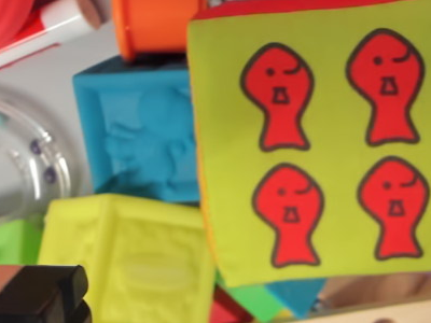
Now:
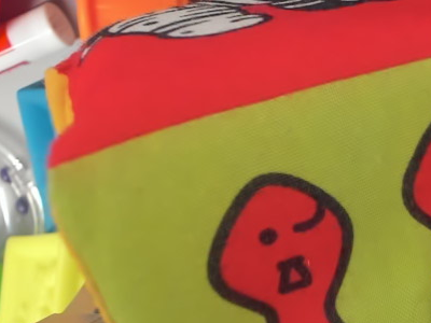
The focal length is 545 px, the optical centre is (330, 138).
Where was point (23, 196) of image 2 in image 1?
[51, 166]
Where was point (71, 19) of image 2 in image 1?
[98, 7]
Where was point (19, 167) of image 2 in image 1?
[49, 139]
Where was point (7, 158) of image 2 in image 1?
[37, 131]
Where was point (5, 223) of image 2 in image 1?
[35, 191]
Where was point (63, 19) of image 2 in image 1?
[90, 6]
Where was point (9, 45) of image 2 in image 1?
[42, 28]
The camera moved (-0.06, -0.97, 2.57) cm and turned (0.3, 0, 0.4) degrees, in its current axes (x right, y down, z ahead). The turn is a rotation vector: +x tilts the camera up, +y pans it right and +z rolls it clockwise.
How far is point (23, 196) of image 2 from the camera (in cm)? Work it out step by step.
Match in image 1: (51, 166)
Lens distortion: small
With the camera's turn undone = (51, 166) rotated by (-0.3, 0, -0.4) degrees = (51, 171)
Parallax in x = 51 - 23 = 28 px
Pixels from centre = 51 - 330 = -279 px
Depth = (focal length · move right - pixels from centre · move ahead) / parallax = (545 · (-0.06) - (-279) · 2.57) / 28 = (-32.7 - (-717.03)) / 28 = 684.33 / 28 = 24.4 cm
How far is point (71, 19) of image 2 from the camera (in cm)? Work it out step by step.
Match in image 1: (98, 7)
Lens distortion: small
With the camera's turn undone = (98, 7) rotated by (-0.3, 0, -0.4) degrees = (97, 12)
Parallax in x = 97 - 71 = 26 px
Pixels from centre = 97 - 330 = -233 px
Depth = (focal length · move right - pixels from centre · move ahead) / parallax = (545 · (-0.06) - (-233) · 2.57) / 26 = (-32.7 - (-598.81)) / 26 = 566.11 / 26 = 21.8 cm
